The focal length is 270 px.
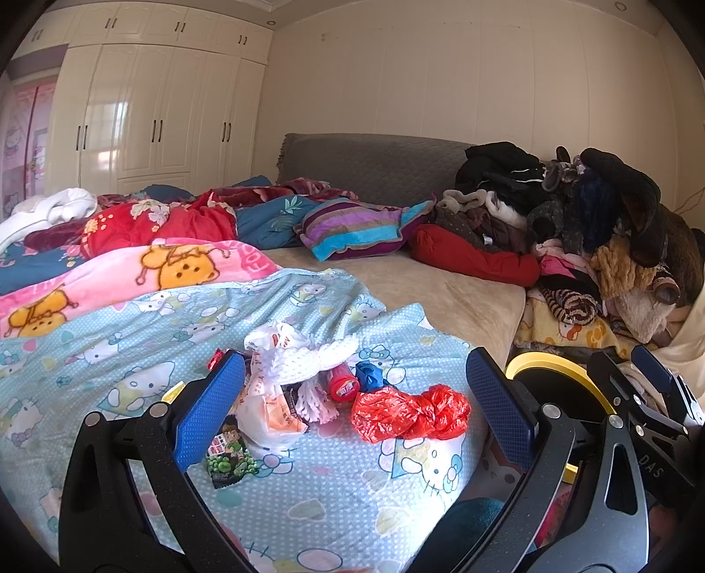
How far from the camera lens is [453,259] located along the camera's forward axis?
35.88 inches

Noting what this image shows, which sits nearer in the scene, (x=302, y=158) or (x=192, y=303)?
(x=192, y=303)

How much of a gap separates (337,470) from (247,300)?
0.40m

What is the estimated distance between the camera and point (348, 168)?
1863 millimetres

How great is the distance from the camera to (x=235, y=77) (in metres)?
2.18

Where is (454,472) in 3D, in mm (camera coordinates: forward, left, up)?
(246, -121, -228)

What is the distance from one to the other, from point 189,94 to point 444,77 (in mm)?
2374

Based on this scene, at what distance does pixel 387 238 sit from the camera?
967 mm

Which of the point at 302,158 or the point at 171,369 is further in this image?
the point at 302,158

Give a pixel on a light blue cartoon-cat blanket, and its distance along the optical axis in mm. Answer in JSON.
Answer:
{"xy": [146, 352], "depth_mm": 329}

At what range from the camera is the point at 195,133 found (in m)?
2.15

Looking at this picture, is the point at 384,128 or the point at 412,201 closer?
the point at 412,201

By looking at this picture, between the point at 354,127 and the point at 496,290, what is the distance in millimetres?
1852

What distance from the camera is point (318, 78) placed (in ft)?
6.85

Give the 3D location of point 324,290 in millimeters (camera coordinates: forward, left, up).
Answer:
(621, 63, -23)

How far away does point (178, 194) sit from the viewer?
1.37 metres

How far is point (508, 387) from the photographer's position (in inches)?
3.08

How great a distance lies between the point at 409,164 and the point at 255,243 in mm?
1181
